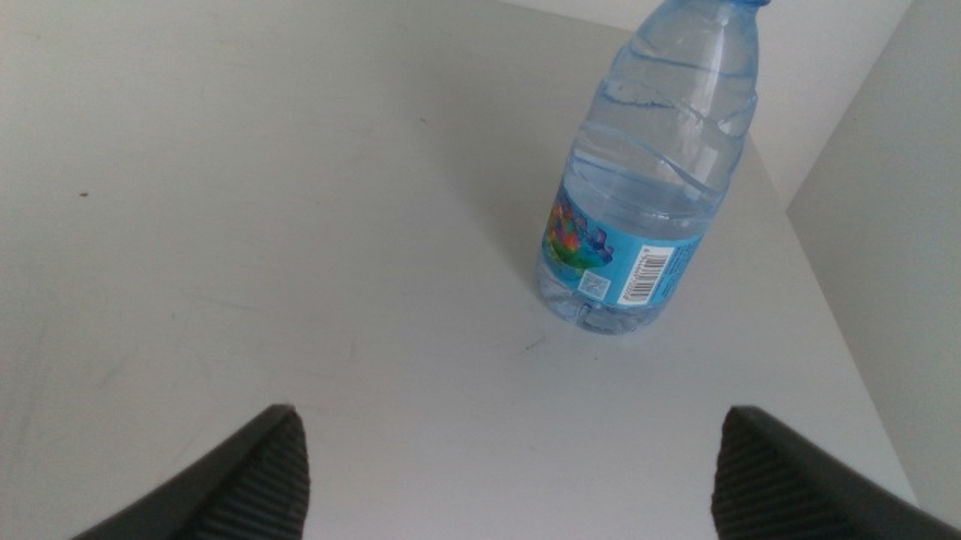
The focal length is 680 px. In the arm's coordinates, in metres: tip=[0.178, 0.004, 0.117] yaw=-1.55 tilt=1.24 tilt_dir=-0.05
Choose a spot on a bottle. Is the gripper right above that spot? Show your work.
Bottle: at (658, 141)
Going straight down, the gripper lands: below the image
Offset right in the image: about 0.062 m
Offset up in the image: about 0.152 m
Image right, in the arm's axes = (cos(yaw), sin(yaw)) = (cos(-1.55), sin(-1.55)) = (0.021, -1.000)
Image up, in the arm's axes = (-sin(yaw), cos(yaw)) = (1.000, 0.021)
Move = offset right * image right + offset up * image up = 0.062 * (0.021, -1.000) + 0.152 * (1.000, 0.021) = (0.153, -0.059) m
New position = tip + move = (0.178, 0.004) + (0.153, -0.059) = (0.331, -0.055) m
Length of the move = sqrt(0.153^2 + (-0.059)^2) = 0.164 m
Lined up (within 0.02 m)? 0.164 >= 0.02, so no
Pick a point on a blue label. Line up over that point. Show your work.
Blue label: at (619, 267)
Going straight down, the gripper lands: below the image
Offset right in the image: about 0.063 m
Offset up in the image: about 0.140 m
Image right, in the arm's axes = (cos(yaw), sin(yaw)) = (cos(-1.55), sin(-1.55)) = (0.021, -1.000)
Image up, in the arm's axes = (-sin(yaw), cos(yaw)) = (1.000, 0.021)
Move = offset right * image right + offset up * image up = 0.063 * (0.021, -1.000) + 0.140 * (1.000, 0.021) = (0.141, -0.060) m
New position = tip + move = (0.178, 0.004) + (0.141, -0.060) = (0.319, -0.056) m
Length of the move = sqrt(0.141^2 + (-0.060)^2) = 0.153 m
Lined up already (within 0.02 m)? 0.153 >= 0.02, so no
